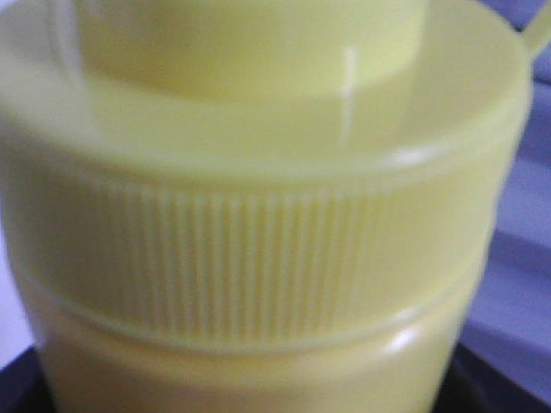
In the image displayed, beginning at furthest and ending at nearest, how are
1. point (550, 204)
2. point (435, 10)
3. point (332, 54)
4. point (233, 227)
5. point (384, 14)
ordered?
point (550, 204) > point (435, 10) > point (384, 14) > point (332, 54) > point (233, 227)

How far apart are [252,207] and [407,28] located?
72mm

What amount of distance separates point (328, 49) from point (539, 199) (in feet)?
2.93

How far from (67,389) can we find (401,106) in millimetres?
55

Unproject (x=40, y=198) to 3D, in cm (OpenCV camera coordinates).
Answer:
(-1.9, -0.1, 4.4)

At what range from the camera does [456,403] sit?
0.07 metres

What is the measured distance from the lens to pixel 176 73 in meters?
0.05

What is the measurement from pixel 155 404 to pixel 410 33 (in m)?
0.08

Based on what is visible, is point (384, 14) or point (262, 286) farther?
point (384, 14)

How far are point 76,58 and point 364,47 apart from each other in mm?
37

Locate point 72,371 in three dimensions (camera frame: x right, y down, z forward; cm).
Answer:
(-2.2, 1.8, 6.1)

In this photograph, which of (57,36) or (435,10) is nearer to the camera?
(57,36)

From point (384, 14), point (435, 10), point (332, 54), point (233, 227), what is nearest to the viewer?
point (233, 227)

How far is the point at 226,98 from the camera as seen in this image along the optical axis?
2.13 inches

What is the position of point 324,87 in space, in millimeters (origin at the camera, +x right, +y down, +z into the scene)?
(5, -13, 60)

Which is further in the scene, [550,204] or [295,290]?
[550,204]

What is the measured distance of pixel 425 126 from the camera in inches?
3.19

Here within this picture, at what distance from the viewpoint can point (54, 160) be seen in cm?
4.2

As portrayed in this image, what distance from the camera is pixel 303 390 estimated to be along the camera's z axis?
5.0cm

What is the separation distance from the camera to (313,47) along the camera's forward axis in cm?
6.0

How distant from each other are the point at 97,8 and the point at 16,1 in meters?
0.16

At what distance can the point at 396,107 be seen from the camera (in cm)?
7.0

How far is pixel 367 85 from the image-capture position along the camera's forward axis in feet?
0.23
